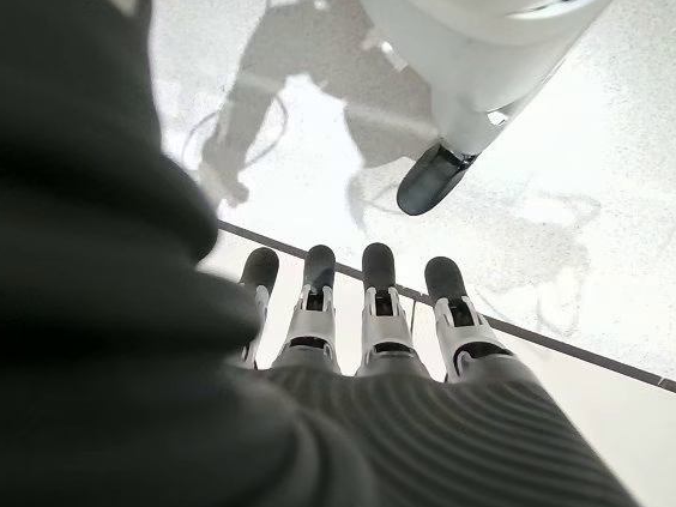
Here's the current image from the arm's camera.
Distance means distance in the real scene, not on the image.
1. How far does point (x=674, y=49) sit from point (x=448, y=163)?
Approx. 28.4 centimeters
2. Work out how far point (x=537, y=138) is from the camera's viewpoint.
Approx. 52.1 centimeters
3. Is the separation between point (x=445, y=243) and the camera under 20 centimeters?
No
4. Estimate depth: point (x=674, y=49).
Approx. 46.9 centimeters
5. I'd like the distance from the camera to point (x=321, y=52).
Approx. 56.1 centimeters
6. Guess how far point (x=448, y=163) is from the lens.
Approx. 51.2 centimeters
